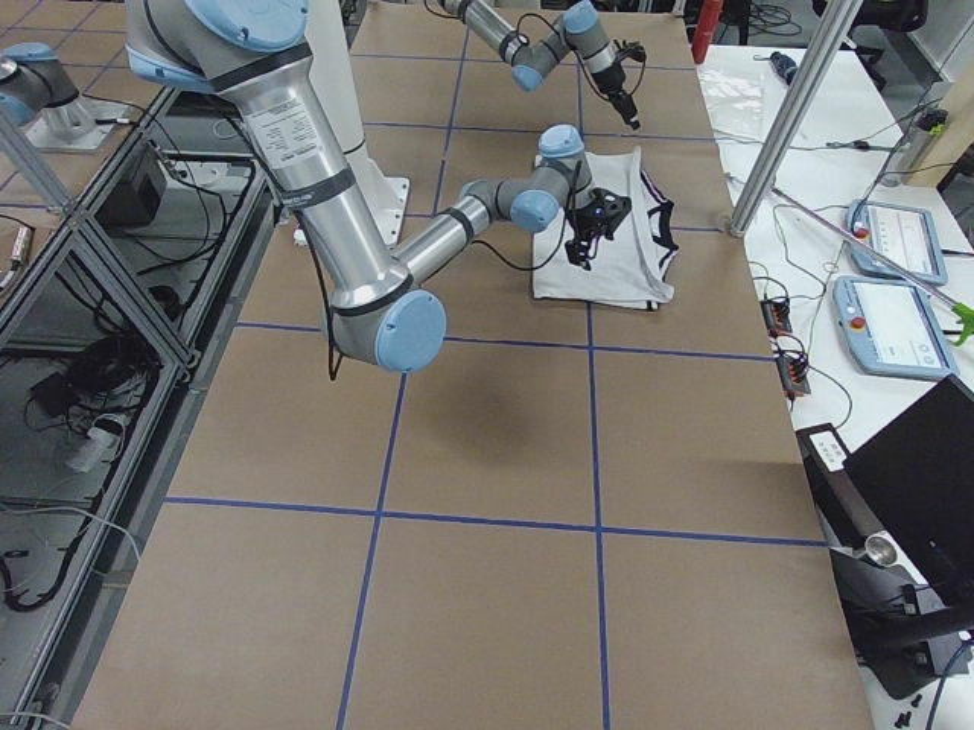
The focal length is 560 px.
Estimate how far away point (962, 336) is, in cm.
136.8
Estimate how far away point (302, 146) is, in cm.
63.4
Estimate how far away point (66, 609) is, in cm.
161.4
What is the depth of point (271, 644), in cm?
90.1
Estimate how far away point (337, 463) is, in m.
1.078
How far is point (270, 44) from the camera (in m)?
0.559
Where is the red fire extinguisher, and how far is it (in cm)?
(706, 22), 202.3 cm
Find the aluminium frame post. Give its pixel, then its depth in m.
(808, 92), 1.116 m
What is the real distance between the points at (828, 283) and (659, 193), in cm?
50.2
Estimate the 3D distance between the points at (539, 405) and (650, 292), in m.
0.397
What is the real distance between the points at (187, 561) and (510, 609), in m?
0.563
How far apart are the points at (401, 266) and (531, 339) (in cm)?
54.0
